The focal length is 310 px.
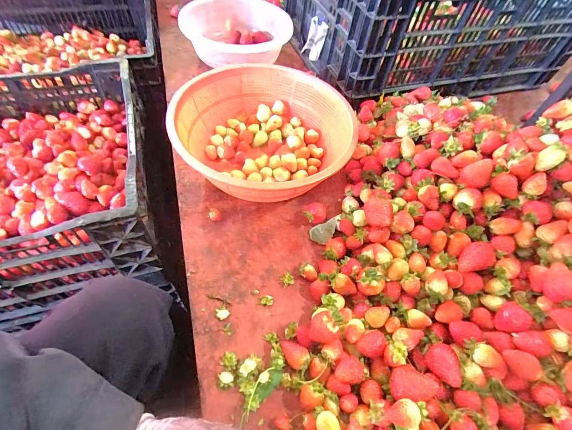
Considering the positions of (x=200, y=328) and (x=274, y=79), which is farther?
(x=274, y=79)

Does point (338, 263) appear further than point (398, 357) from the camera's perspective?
Yes

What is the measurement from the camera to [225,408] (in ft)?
1.115

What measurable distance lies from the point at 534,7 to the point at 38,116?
1.018 m

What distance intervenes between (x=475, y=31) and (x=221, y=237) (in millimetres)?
614

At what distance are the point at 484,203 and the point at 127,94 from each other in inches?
25.55

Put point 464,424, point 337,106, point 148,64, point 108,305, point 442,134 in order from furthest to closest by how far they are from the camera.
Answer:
point 148,64
point 337,106
point 442,134
point 108,305
point 464,424

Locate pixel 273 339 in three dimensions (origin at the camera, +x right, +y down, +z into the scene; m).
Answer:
(-0.016, 0.154, 0.384)

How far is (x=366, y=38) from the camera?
1.762 feet

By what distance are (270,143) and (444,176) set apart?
0.298 meters

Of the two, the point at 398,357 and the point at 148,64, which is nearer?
the point at 398,357

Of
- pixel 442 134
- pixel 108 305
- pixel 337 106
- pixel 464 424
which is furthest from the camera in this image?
pixel 337 106

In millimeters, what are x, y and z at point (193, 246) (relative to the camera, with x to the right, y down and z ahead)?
(-134, 46, 450)

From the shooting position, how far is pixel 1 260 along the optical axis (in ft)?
1.390

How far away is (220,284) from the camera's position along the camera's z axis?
42.3 centimetres

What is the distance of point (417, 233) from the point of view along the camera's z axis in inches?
16.18

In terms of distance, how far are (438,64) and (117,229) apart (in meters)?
0.668

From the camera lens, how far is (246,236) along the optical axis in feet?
1.527

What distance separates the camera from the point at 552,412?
1.057ft

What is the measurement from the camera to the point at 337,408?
0.333m

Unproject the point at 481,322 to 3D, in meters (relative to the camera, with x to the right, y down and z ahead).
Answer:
(0.240, 0.132, 0.380)

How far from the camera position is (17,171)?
53.0 cm

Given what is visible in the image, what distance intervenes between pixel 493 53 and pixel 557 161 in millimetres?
406
